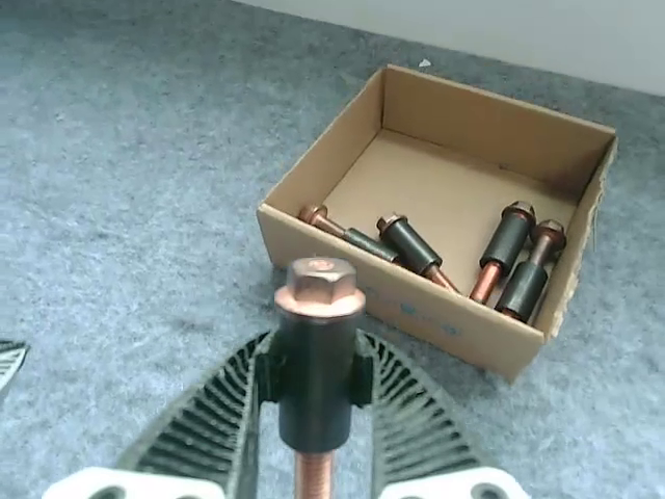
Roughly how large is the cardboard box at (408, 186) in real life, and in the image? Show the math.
Real size ≈ 15.7 cm
Edges: (313, 144), (579, 263)
Apparent size = √((579 - 313)² + (263 - 144)²) = 291 px
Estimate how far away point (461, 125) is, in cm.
31.8
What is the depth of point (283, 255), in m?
0.267
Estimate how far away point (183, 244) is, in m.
0.297
